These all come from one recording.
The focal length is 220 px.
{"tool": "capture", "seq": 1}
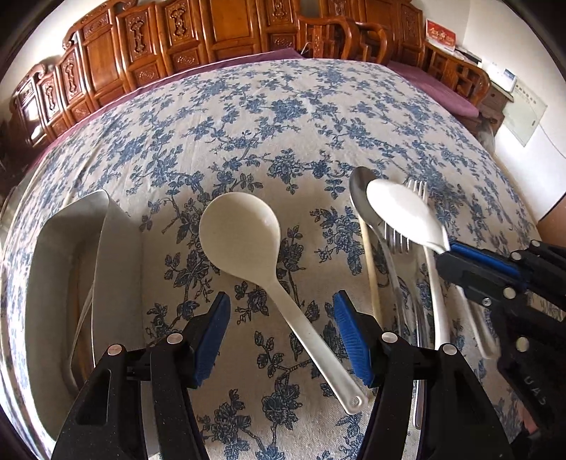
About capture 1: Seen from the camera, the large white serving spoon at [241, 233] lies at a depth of 14.7 cm.
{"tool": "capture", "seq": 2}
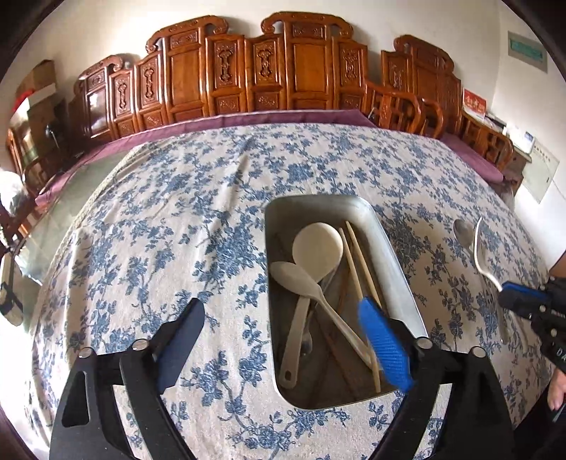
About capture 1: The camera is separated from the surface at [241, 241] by 14.6 cm.
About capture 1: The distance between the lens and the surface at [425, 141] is 22.8 cm.
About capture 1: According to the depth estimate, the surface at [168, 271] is 15.1 cm from the camera.
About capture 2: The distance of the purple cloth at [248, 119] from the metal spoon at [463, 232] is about 100.3 cm.
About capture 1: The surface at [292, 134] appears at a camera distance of 22.5 cm.
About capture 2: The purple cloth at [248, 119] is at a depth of 93.6 cm.
